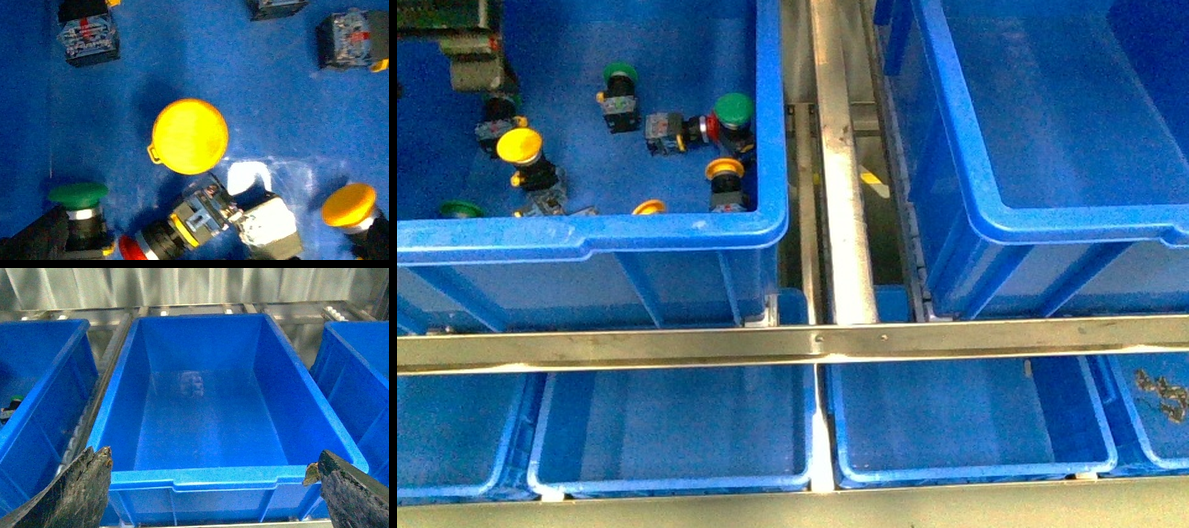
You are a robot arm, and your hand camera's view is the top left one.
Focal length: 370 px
Side to side, the width of the orange-capped button located at (349, 206) is about 0.036 metres.
The range from the camera to the yellow button located at (190, 137) is 0.181 metres.
In this image, the depth of the orange-capped button located at (349, 206) is roughly 0.229 metres.
